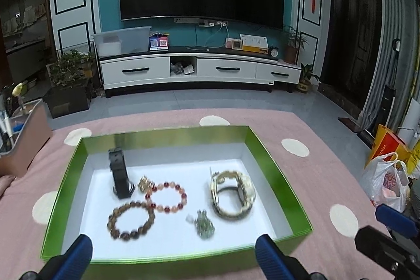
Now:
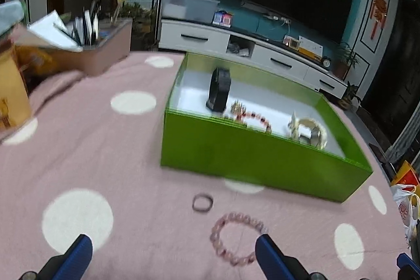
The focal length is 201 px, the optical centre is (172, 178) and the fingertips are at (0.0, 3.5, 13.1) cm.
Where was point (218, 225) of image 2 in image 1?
out of view
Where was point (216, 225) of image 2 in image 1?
out of view
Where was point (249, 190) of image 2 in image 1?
out of view
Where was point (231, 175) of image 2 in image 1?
[133, 279]
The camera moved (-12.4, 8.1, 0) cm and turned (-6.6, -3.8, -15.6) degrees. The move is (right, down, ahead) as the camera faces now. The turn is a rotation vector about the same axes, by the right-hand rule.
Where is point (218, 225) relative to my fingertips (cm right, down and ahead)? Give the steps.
Same point in image 1: out of view, so can't triangulate
Depth by eye ≈ 18.3 cm
Right of the camera ≈ 4.3 cm
Down from the camera ≈ 4.5 cm
Offset = (right, down, depth) - fingertips = (4.3, 4.5, 18.3) - (0.0, 3.5, 13.1) = (4.3, 1.0, 5.2) cm
Would the fingertips close on that exact spot? no
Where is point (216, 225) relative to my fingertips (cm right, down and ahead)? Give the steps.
Same point in image 1: out of view, so can't triangulate
Depth by eye ≈ 18.3 cm
Right of the camera ≈ 4.1 cm
Down from the camera ≈ 4.5 cm
Offset = (right, down, depth) - fingertips = (4.1, 4.5, 18.3) - (0.0, 3.5, 13.1) = (4.1, 1.0, 5.2) cm
Would the fingertips close on that exact spot? no
